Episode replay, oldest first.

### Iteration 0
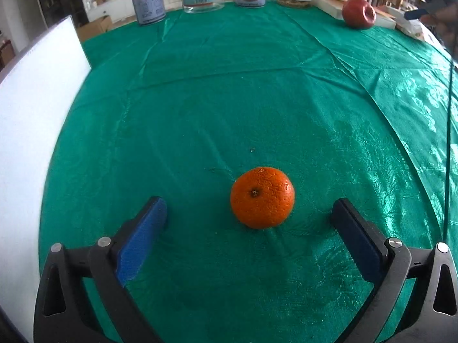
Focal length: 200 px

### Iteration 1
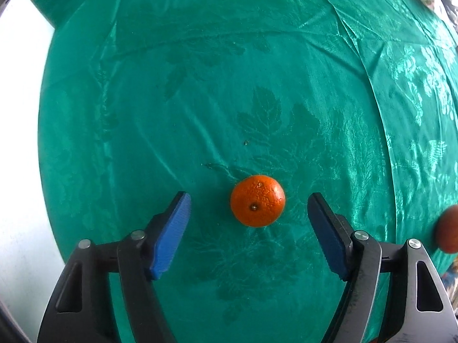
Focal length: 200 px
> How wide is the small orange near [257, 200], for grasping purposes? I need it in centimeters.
That'd be about 3.4 cm.
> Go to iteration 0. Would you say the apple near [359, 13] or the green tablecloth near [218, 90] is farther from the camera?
The apple is more distant.
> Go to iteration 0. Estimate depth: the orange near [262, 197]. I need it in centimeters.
Roughly 9.3 cm from the viewpoint.
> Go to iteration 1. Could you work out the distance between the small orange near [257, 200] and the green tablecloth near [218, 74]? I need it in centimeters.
It's about 9.7 cm.
